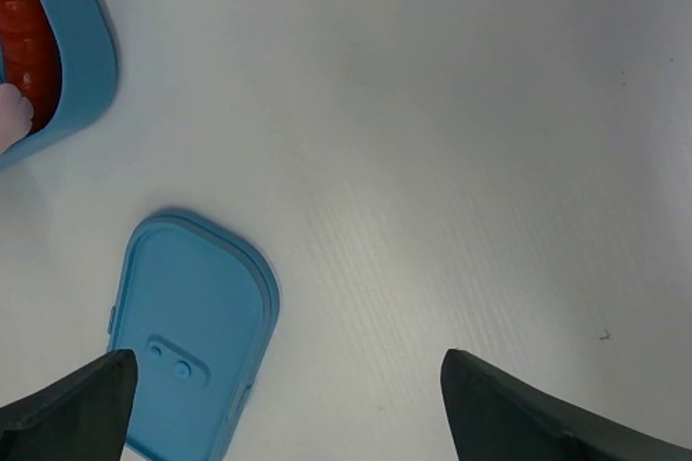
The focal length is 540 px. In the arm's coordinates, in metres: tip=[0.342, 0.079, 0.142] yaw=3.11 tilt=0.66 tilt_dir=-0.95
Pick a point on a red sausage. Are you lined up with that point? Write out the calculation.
Red sausage: pixel (31, 56)
Going straight down, the gripper lands at: (404, 244)
Error right in the image ≈ -0.192 m
Error up in the image ≈ 0.088 m
Image right, in the arm's axes = (cos(yaw), sin(yaw)) = (cos(3.11), sin(3.11)) = (-1.000, 0.032)
Image up, in the arm's axes = (-sin(yaw), cos(yaw)) = (-0.032, -1.000)
Move = error right × image right + error up × image up = -0.192 × (-1.000, 0.032) + 0.088 × (-0.032, -1.000) = (0.189, -0.094) m
Target = tip + move = (0.342, 0.079) + (0.189, -0.094) = (0.531, -0.015) m
Length of the move = √(0.189² + (-0.094)²) = 0.211 m
Lined up (within 0.02 m)? 0.211 ≥ 0.02, so no
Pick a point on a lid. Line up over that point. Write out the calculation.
Lid: pixel (197, 303)
Going straight down, the gripper lands at: (404, 244)
Error right in the image ≈ -0.117 m
Error up in the image ≈ -0.047 m
Image right, in the arm's axes = (cos(yaw), sin(yaw)) = (cos(3.11), sin(3.11)) = (-1.000, 0.032)
Image up, in the arm's axes = (-sin(yaw), cos(yaw)) = (-0.032, -1.000)
Move = error right × image right + error up × image up = -0.117 × (-1.000, 0.032) + (-0.047) × (-0.032, -1.000) = (0.119, 0.043) m
Target = tip + move = (0.342, 0.079) + (0.119, 0.043) = (0.461, 0.122) m
Length of the move = √(0.119² + 0.043²) = 0.127 m
Lined up to begin with (within 0.02 m)? 0.127 ≥ 0.02, so no
